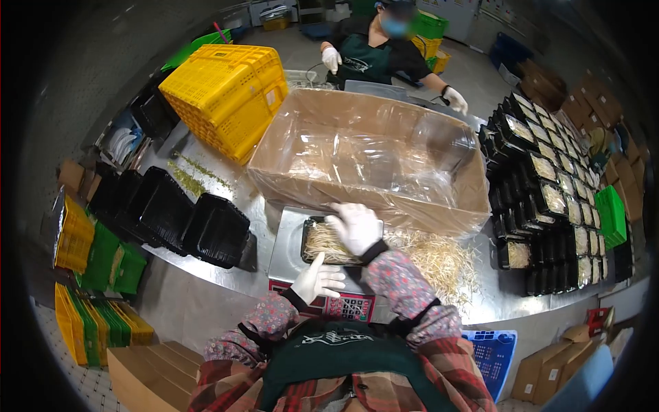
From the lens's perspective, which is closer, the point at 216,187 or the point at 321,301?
the point at 321,301

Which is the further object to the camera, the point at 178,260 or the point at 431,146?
the point at 431,146

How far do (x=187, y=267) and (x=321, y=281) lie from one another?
52.8cm

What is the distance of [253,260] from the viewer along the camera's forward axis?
0.646 metres

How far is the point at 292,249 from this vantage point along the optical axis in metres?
0.573

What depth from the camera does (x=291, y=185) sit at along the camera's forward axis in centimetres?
56.0

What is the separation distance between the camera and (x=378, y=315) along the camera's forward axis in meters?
0.585

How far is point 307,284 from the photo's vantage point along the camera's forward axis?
42.6 cm

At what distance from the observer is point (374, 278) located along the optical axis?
15.83 inches

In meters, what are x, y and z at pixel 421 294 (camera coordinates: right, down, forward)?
(0.157, 0.171, 0.349)

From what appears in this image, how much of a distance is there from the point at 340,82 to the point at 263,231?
89.6 centimetres

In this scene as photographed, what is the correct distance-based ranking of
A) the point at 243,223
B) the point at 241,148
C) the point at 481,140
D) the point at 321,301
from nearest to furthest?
the point at 321,301 < the point at 243,223 < the point at 241,148 < the point at 481,140

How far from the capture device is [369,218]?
45.7cm

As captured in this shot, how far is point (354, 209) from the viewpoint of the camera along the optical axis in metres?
0.462

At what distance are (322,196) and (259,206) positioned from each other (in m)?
0.275

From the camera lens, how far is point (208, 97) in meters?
0.488

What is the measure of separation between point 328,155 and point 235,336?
68.4cm

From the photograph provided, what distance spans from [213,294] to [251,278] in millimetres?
1059

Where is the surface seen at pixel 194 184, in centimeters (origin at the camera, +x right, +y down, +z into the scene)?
(-61.4, -8.3, 75.3)

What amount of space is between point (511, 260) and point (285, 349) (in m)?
0.828

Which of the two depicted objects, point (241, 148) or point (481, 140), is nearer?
point (241, 148)

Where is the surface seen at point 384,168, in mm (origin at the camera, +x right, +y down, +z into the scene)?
(173, -130, 764)

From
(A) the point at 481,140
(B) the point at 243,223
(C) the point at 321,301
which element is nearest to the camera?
(C) the point at 321,301
